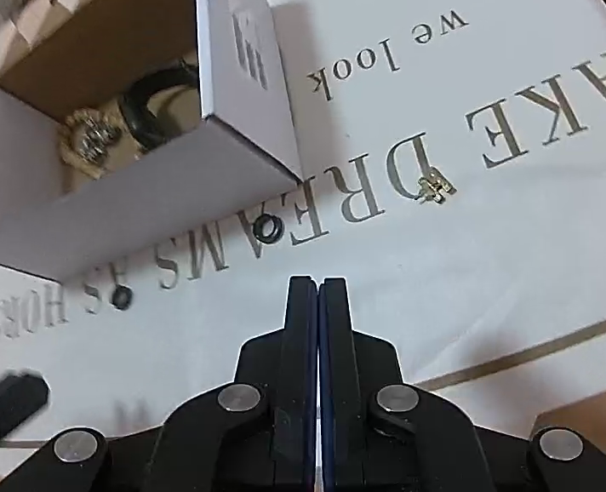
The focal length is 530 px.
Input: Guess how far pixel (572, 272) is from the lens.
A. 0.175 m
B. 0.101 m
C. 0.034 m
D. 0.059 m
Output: A
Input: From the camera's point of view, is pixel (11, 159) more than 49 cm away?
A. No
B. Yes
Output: A
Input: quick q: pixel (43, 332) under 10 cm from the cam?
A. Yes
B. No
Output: B
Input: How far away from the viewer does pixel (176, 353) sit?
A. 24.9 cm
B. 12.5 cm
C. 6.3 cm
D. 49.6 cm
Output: A
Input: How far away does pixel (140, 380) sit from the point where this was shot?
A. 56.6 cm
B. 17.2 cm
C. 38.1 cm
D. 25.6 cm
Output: D
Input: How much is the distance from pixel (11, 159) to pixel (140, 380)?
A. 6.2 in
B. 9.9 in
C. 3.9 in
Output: A
